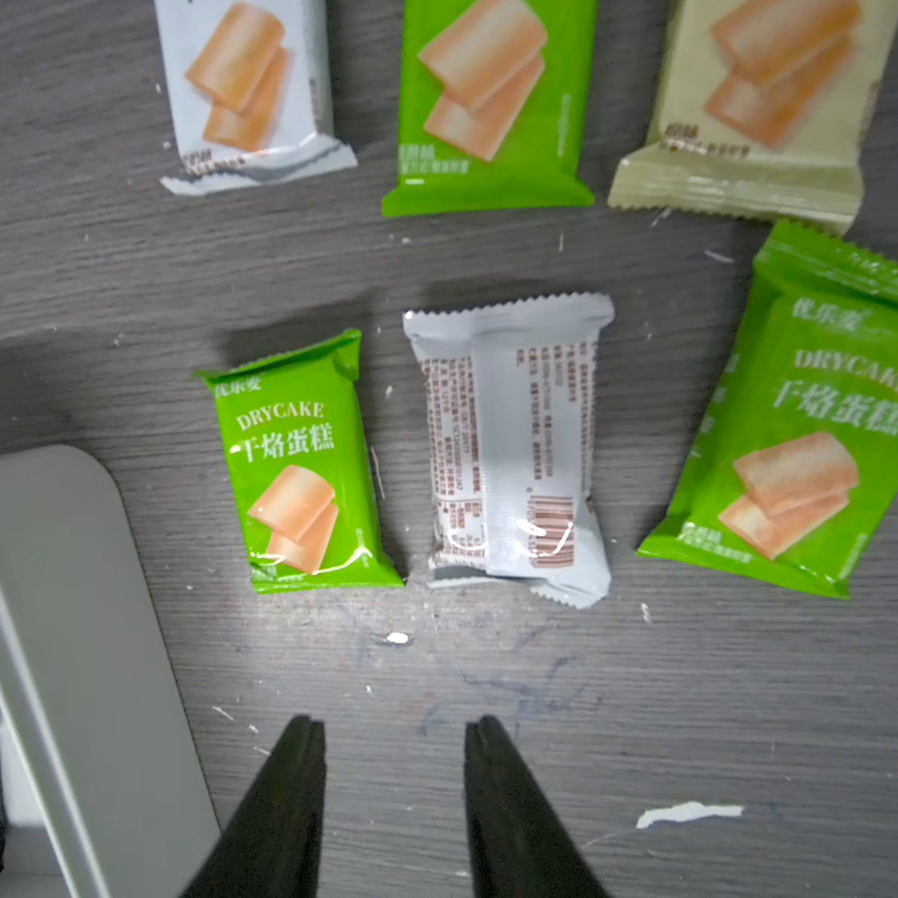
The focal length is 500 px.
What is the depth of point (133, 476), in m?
0.183
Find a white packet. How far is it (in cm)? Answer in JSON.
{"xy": [506, 360], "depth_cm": 13.4}
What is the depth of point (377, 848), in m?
0.200
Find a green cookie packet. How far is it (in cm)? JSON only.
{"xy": [497, 57], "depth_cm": 11.8}
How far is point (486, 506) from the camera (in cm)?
14.5
